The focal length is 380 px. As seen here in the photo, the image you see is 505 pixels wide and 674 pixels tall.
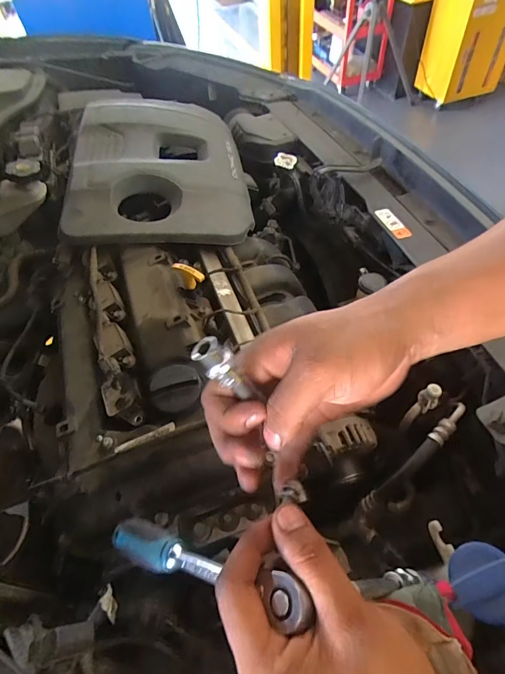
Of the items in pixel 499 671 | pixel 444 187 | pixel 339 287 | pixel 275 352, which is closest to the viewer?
pixel 275 352

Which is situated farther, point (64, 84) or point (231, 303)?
point (64, 84)

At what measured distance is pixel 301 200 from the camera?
2.363ft

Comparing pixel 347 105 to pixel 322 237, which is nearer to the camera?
pixel 322 237

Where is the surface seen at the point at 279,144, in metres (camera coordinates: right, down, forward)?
(0.058, -0.409, 0.816)

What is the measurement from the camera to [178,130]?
77.9cm

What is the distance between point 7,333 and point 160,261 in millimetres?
443

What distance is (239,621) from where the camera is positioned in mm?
184

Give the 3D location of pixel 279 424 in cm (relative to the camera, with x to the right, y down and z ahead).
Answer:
(1.6, 5.1, 22.3)

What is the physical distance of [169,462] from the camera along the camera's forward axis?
41.4cm

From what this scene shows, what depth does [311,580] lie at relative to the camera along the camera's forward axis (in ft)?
0.618

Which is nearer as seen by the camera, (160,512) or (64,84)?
(160,512)

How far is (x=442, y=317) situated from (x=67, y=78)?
4.006 feet

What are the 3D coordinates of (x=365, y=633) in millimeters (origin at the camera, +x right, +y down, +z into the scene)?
(52, 137, 177)

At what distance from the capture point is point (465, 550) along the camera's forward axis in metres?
0.369

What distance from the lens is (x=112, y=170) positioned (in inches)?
25.91

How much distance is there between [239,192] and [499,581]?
65.9cm

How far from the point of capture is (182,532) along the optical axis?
1.507ft

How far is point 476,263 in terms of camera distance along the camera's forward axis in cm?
26.1

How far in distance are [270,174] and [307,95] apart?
22.6 centimetres

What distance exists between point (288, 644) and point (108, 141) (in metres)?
0.825

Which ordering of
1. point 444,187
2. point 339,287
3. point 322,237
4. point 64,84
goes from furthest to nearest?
point 64,84
point 339,287
point 322,237
point 444,187

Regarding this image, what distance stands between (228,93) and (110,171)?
0.512m
